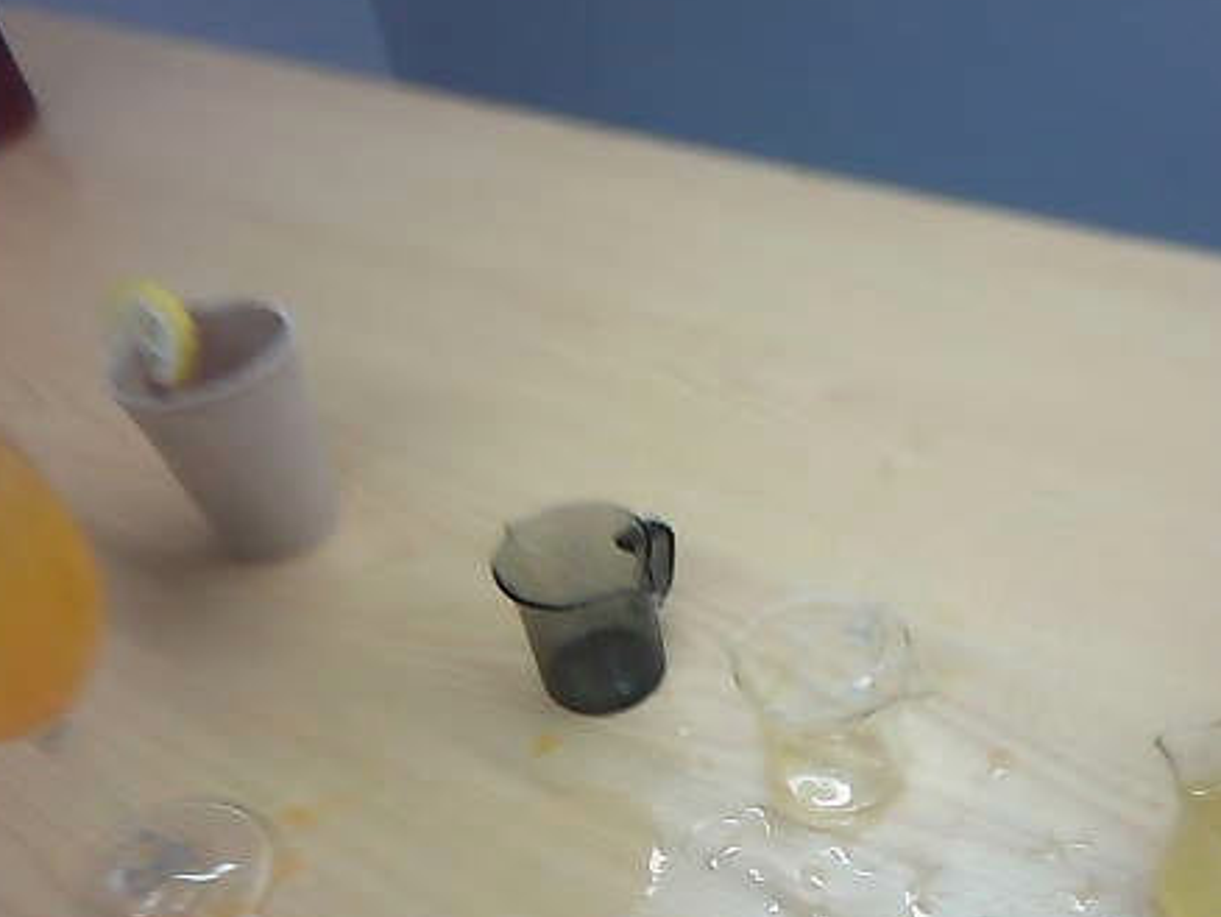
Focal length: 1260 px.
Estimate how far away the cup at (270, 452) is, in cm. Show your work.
Actual size ~ 8.9 cm
Opposite edges: (202, 357), (327, 531)
Size in pixels = sqrt((327 - 202)**2 + (531 - 357)**2) = 214 px
Distance = focal length * actual size / size in pixels = 1260 * 8.9 / 214 = 52.4 cm
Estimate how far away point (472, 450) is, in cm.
59.8
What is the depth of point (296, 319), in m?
0.688
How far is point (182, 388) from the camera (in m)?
0.539
